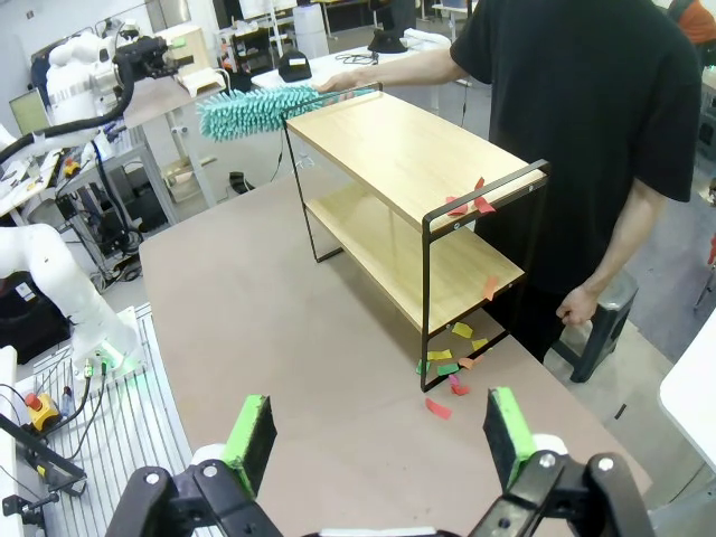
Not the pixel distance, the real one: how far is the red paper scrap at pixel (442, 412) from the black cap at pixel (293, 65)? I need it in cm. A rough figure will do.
177 centimetres

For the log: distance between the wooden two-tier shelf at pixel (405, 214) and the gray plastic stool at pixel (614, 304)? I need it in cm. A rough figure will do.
119 centimetres

